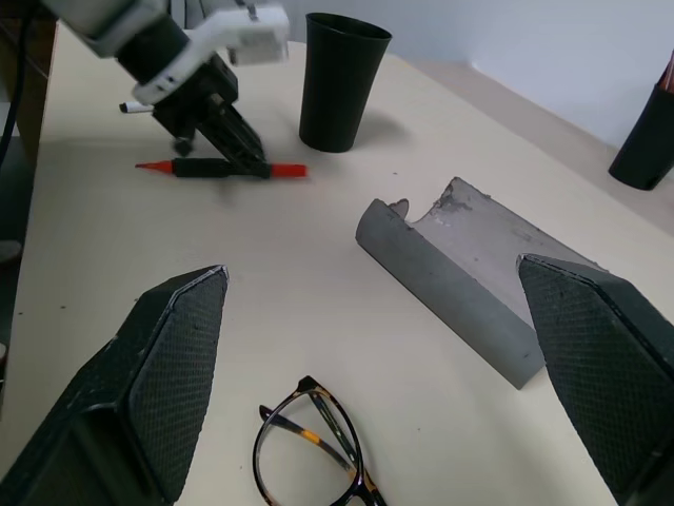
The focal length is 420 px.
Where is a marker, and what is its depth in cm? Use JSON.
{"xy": [183, 168], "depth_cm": 32.8}
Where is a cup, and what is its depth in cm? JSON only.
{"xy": [331, 50], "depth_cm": 35.4}
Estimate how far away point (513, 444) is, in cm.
21.2
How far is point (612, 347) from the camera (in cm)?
6.8
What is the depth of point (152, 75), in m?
0.27
